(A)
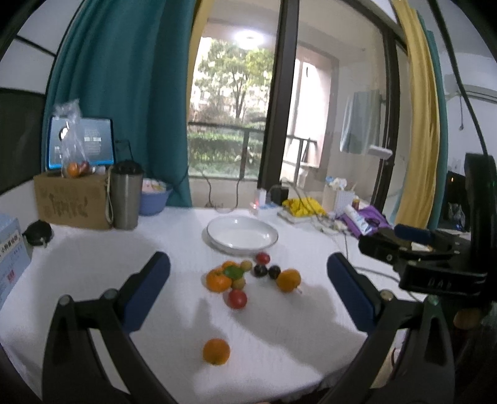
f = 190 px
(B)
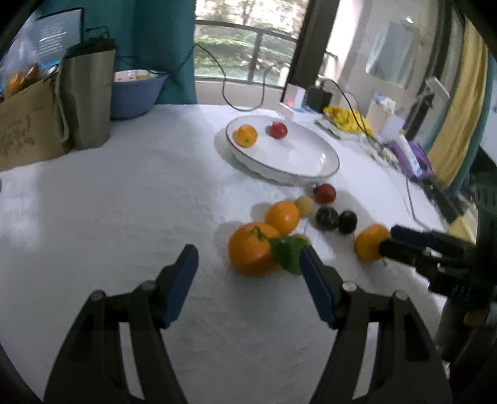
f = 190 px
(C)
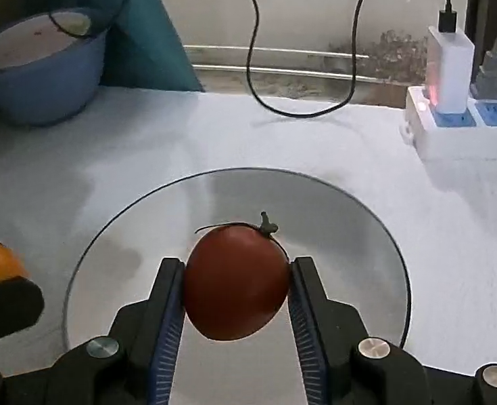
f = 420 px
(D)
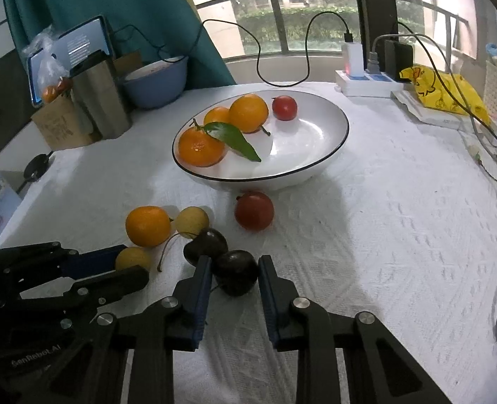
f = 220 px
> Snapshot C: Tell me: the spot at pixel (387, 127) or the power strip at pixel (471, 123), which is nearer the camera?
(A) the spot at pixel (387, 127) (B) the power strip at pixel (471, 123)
(B)
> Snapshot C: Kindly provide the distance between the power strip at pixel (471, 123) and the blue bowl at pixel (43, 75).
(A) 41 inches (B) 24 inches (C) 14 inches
(C)
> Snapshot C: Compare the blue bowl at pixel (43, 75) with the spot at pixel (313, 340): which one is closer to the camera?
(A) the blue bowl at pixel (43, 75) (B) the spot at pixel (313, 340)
(B)
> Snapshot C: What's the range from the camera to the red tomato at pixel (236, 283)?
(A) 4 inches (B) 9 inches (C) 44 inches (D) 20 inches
(A)
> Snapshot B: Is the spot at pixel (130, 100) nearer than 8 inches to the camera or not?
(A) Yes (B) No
(B)
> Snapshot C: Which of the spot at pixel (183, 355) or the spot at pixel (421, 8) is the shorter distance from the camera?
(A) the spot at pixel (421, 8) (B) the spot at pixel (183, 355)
(B)
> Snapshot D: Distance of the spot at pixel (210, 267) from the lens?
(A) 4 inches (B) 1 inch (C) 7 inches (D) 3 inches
(A)
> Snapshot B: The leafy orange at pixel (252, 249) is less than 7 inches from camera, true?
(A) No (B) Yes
(B)
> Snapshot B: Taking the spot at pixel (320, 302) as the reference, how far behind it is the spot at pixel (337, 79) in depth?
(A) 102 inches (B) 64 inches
(B)
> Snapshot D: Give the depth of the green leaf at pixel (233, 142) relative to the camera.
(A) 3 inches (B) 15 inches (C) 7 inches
(C)
